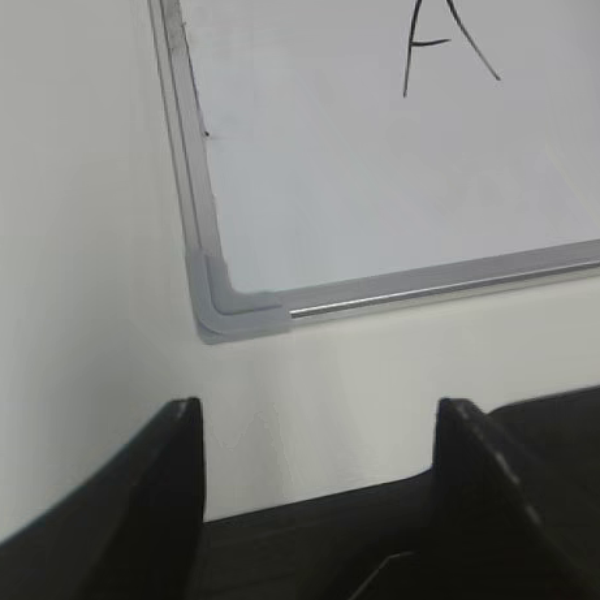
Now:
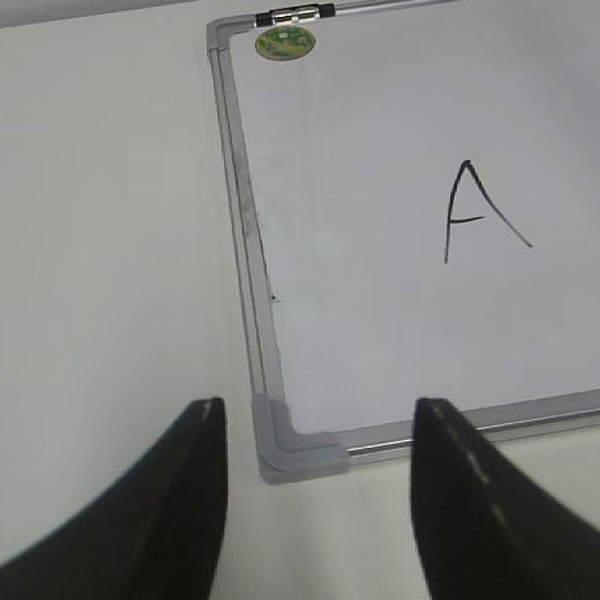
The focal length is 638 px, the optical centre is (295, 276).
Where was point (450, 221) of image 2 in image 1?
[412, 44]
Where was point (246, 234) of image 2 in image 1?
[172, 50]
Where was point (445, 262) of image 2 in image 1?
[403, 95]
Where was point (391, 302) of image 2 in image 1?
[340, 143]
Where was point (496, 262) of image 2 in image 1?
[459, 97]
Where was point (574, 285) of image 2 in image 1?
[539, 128]
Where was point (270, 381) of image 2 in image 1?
[204, 234]
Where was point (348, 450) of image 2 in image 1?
[290, 313]
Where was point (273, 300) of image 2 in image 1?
[207, 136]
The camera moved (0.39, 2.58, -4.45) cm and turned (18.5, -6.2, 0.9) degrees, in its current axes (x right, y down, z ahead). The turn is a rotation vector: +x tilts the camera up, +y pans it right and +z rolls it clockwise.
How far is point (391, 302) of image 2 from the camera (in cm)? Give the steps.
Match in image 1: (340, 143)
Lens distortion: small
Corrected for the turn = (340, 143) rotated by (-18.5, 6.2, -0.9) degrees = (409, 350)
Shift in y = 350 − 302 = 48 px
Pixels from centre = 350 − 276 = 74 px
Depth = (focal length × move down − pixels from centre × move ahead) ÷ shift = (638 × 2.58 − 74 × (-4.45)) ÷ 48 = (1646.04 − (-329.3)) ÷ 48 = 1975.34 ÷ 48 = 41.2 cm
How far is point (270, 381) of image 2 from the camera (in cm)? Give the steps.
Match in image 1: (204, 234)
Lens distortion: small
Corrected for the turn = (204, 234) rotated by (-18.5, 6.2, -0.9) degrees = (273, 444)
Shift in y = 444 − 381 = 63 px
Pixels from centre = 444 − 276 = 168 px
Depth = (focal length × move down − pixels from centre × move ahead) ÷ shift = (638 × 2.58 − 168 × (-4.45)) ÷ 63 = (1646.04 − (-747.6)) ÷ 63 = 2393.64 ÷ 63 = 38.0 cm
